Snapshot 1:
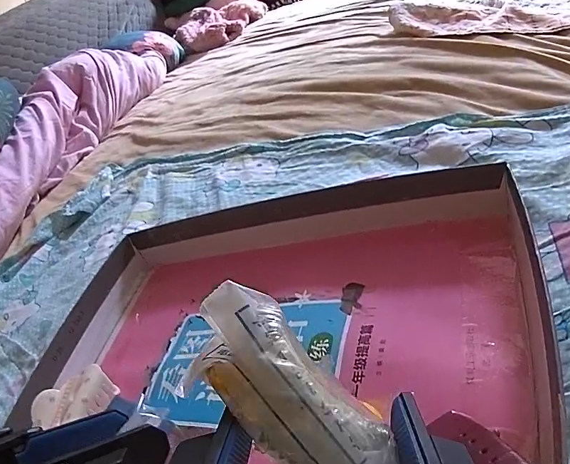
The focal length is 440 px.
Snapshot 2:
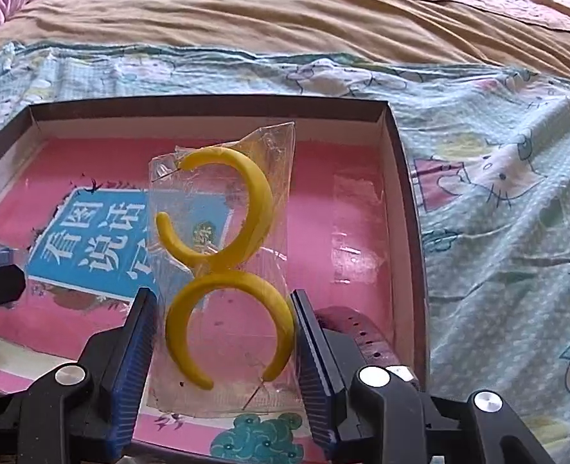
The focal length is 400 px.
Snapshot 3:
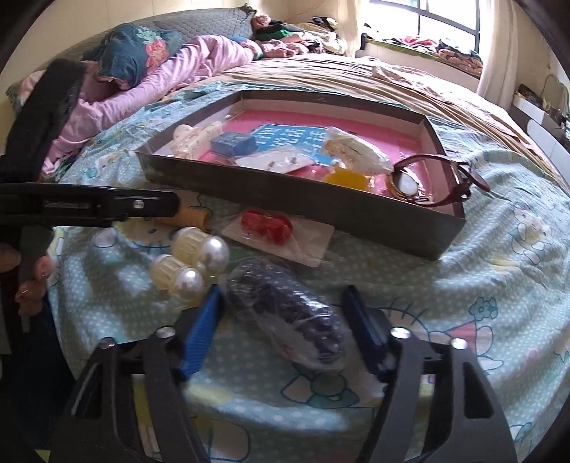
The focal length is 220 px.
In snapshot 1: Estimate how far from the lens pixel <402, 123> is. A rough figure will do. Estimated at 0.41 m.
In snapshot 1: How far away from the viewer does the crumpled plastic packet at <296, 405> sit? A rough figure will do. About 0.10 m.
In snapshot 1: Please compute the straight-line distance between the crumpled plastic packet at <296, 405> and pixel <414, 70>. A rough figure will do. It's about 0.52 m.
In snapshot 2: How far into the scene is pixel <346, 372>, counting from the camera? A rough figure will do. It's roughly 0.08 m from the lens.
